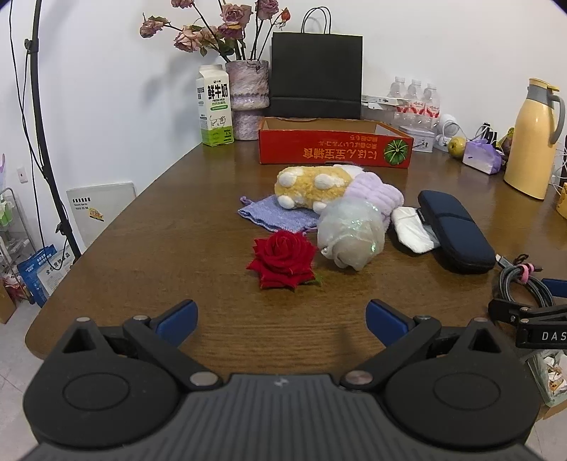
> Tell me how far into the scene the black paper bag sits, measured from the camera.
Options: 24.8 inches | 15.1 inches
24.8 inches
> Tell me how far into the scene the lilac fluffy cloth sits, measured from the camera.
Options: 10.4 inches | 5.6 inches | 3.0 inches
10.4 inches
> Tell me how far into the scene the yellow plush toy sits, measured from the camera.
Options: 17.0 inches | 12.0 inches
12.0 inches
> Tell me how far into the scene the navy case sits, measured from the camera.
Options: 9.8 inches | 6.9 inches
9.8 inches
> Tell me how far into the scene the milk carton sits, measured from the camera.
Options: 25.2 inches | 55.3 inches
25.2 inches
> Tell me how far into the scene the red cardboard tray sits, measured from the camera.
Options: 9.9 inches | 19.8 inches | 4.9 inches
19.8 inches
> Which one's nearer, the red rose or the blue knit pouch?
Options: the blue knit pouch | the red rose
the red rose
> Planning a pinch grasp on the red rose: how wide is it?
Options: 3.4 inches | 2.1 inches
2.1 inches
